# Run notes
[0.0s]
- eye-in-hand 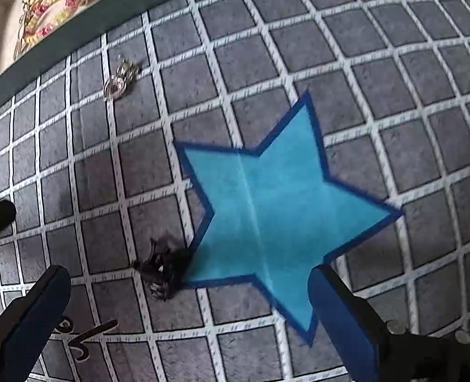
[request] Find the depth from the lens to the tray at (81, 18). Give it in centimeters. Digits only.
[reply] 16.2
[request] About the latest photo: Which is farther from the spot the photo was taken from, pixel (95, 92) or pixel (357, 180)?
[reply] pixel (95, 92)
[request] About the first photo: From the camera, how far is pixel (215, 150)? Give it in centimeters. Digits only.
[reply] 16.1
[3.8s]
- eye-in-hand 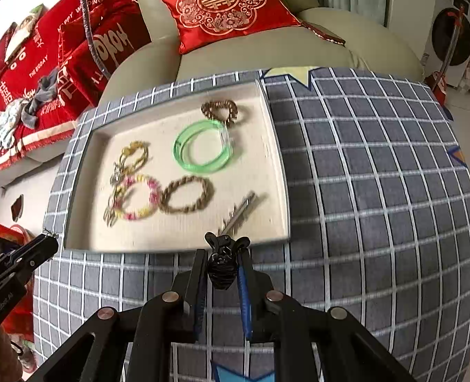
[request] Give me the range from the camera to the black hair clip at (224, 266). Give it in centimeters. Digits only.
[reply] 11.3
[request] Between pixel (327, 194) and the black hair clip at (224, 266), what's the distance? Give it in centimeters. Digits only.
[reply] 15.0
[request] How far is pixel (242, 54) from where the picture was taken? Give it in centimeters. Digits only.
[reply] 49.0
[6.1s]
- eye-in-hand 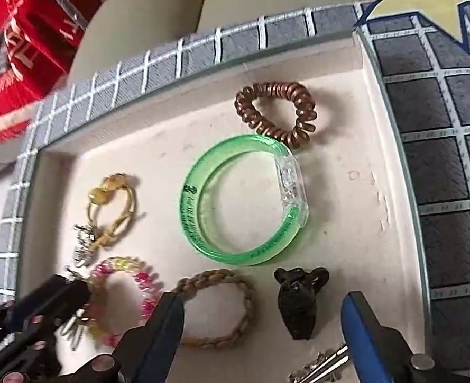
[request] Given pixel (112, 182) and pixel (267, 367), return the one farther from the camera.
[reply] pixel (112, 182)
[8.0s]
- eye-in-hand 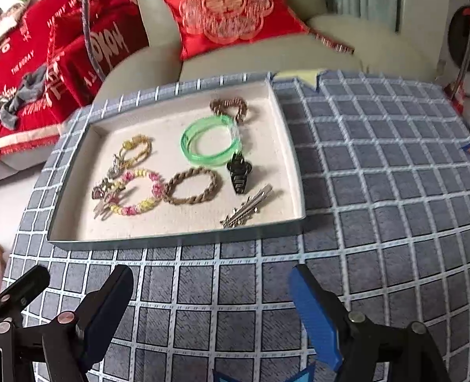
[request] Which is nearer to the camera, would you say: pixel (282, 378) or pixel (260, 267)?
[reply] pixel (282, 378)
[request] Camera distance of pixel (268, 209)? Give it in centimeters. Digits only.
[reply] 23.6
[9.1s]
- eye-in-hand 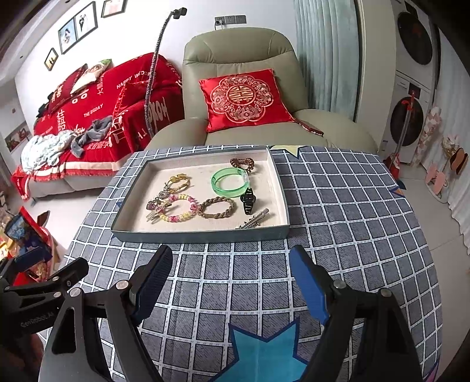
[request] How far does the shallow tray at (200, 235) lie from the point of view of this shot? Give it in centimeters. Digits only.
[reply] 24.8
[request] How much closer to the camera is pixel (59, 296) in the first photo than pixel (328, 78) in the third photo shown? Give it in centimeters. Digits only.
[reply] 10.7
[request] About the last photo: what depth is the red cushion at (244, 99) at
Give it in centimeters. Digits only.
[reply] 76.1
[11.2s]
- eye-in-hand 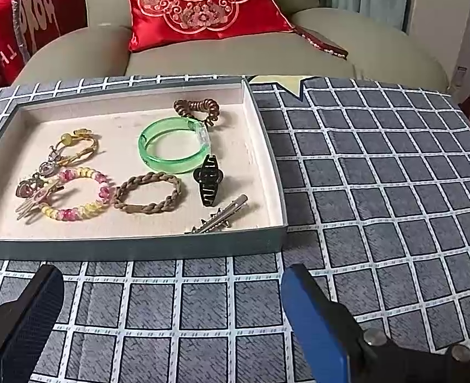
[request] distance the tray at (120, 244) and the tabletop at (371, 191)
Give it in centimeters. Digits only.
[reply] 23.5
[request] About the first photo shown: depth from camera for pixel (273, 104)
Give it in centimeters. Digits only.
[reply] 15.8
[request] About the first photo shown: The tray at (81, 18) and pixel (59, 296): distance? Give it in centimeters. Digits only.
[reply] 19.6
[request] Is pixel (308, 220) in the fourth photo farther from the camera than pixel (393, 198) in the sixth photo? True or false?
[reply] False
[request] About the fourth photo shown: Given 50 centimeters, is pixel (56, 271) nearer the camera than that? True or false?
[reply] True
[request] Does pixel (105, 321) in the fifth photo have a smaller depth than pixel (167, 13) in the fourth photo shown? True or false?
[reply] True
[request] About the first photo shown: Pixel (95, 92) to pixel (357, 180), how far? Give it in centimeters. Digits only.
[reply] 18.6
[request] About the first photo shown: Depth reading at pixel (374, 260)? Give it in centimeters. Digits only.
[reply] 13.8
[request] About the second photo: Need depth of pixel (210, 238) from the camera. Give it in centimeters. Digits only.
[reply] 12.5
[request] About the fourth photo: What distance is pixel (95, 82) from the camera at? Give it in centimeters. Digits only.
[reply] 68.9
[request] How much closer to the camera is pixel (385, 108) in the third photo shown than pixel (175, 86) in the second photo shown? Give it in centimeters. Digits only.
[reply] 19.9
